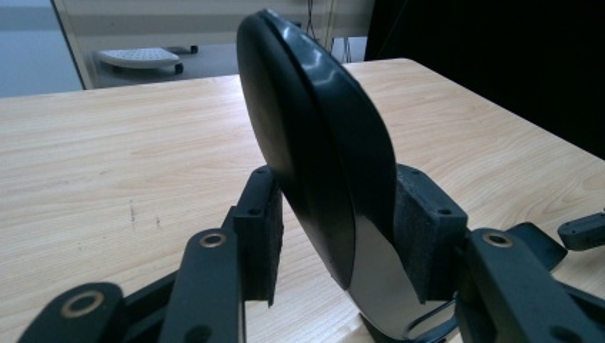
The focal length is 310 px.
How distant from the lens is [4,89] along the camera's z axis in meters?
1.11

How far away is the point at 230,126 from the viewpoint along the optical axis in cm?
43.5

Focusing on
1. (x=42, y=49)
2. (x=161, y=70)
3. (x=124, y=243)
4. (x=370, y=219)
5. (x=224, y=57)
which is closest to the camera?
(x=370, y=219)

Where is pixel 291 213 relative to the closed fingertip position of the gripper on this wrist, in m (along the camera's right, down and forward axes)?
(-0.021, 0.037, 0.209)

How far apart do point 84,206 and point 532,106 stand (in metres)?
1.21

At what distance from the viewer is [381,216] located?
79 mm

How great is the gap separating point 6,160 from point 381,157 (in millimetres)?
426

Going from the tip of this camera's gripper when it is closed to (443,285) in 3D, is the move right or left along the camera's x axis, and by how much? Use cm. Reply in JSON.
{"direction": "right", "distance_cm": 2.6}

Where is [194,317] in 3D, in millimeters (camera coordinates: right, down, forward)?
(-18, 24, 50)

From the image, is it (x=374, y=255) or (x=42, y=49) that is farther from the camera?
(x=42, y=49)

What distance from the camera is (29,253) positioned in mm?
255

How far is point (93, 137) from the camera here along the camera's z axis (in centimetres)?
37.9

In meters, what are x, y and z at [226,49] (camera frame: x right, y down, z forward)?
(-0.550, -0.869, 2.204)

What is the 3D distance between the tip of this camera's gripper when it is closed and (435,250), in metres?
0.05

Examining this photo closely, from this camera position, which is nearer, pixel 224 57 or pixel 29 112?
pixel 29 112

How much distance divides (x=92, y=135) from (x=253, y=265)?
0.40 meters

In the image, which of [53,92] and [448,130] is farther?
[53,92]

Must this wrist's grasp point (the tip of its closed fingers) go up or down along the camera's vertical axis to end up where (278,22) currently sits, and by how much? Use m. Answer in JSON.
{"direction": "up", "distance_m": 0.040}

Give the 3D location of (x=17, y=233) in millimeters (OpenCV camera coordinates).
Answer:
(-248, 54, 267)

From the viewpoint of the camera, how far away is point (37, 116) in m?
0.40

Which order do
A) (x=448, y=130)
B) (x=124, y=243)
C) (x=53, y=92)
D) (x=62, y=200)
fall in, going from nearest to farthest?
(x=124, y=243), (x=62, y=200), (x=448, y=130), (x=53, y=92)

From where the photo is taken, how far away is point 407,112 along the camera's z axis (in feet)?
1.76

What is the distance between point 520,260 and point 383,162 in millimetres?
34

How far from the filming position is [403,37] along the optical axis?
140.3 centimetres

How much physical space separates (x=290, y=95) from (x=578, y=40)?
1.15m

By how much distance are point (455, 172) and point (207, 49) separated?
2.13 metres

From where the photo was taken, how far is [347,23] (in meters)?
1.70
